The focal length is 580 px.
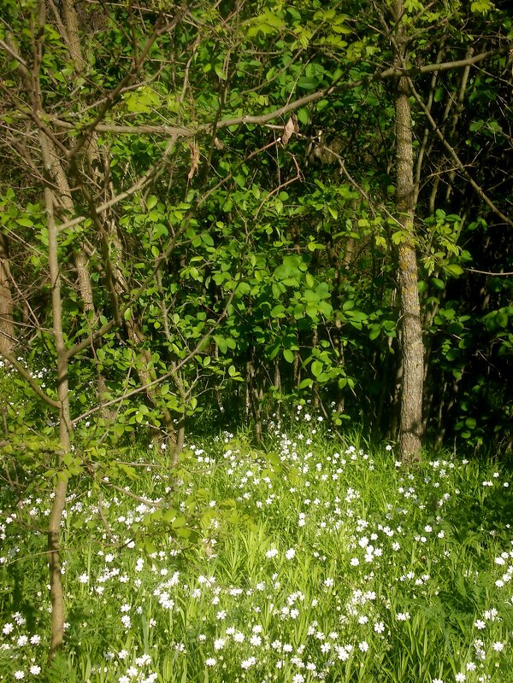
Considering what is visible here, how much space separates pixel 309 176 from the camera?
15.9 feet

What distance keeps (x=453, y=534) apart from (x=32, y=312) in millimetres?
2732

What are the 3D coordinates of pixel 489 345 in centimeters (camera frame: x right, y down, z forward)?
(191, 3, 473)

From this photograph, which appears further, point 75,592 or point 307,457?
point 307,457

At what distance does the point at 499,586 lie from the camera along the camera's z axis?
2.86m

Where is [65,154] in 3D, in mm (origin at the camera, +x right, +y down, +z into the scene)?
(-593, -582, 1785)

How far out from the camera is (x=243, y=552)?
3330 millimetres

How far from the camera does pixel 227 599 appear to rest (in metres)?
2.77

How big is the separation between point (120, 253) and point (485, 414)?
10.5ft

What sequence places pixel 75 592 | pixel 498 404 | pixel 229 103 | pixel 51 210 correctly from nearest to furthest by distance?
1. pixel 51 210
2. pixel 75 592
3. pixel 229 103
4. pixel 498 404

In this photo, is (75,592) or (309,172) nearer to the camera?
(75,592)

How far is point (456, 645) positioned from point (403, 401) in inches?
89.5

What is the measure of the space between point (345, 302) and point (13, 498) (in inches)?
110

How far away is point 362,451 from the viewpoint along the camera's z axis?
483cm

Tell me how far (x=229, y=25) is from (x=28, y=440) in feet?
7.16

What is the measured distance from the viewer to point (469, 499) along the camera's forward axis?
3928 millimetres

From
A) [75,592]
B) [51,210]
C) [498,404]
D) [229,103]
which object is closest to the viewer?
[51,210]

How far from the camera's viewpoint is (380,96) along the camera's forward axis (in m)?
4.80

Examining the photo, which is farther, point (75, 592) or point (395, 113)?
point (395, 113)

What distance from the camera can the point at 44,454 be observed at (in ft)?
7.27

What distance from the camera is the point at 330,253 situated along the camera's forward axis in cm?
506

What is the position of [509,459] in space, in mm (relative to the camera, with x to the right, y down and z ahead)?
(2008, 941, 4574)

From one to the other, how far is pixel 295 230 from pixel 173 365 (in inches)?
63.1
